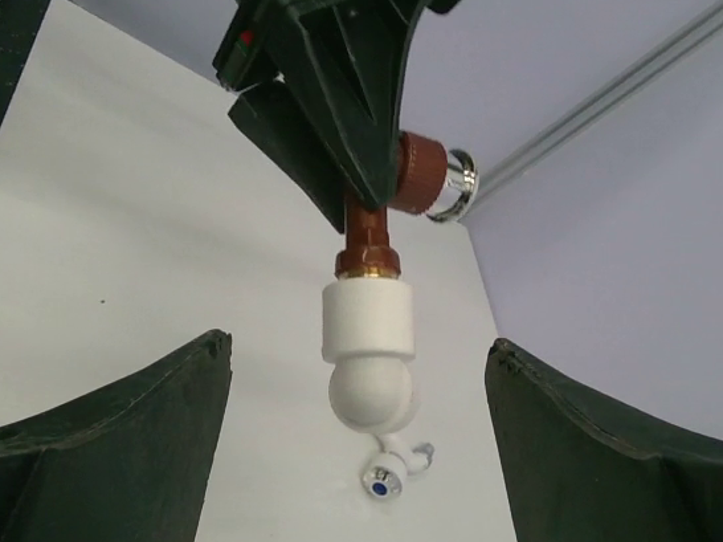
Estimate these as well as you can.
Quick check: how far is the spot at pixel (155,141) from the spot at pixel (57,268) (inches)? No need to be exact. ~8in.
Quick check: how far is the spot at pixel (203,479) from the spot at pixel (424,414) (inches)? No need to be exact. ~20in.
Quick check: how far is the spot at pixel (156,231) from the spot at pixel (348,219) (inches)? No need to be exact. ~13in.
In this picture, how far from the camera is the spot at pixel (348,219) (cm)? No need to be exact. ~22cm.
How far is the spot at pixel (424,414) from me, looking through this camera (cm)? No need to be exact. ~60cm.
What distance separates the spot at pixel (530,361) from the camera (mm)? ~120mm.
